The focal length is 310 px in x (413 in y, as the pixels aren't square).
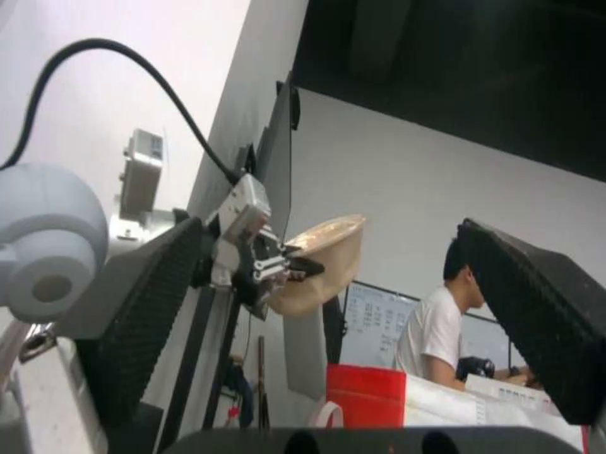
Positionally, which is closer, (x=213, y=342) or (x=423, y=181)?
(x=213, y=342)

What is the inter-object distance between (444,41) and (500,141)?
110.8 cm

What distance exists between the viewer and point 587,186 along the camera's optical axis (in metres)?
3.387

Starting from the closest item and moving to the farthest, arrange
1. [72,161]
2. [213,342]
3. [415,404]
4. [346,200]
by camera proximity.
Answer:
1. [415,404]
2. [72,161]
3. [213,342]
4. [346,200]

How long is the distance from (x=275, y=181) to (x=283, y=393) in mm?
2011

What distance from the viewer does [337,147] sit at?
3.453 metres

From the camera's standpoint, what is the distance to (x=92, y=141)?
40.83 inches

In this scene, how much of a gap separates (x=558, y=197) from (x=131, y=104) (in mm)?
4101

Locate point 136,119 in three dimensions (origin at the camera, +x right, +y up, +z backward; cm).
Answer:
(-58.2, 27.7, -105.7)

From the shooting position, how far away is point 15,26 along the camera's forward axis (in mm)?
1136

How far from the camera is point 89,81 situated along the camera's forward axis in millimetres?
1091

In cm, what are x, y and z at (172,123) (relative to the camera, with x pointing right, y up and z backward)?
(-45.6, 26.6, -106.1)

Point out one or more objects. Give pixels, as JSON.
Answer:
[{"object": "bowl", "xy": [325, 258]}]

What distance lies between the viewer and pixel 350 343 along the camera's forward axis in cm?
266.9

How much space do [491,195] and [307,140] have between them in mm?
2070

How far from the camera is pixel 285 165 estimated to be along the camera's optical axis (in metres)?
1.389

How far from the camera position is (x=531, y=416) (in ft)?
1.234

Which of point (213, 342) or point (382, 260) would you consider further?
point (382, 260)
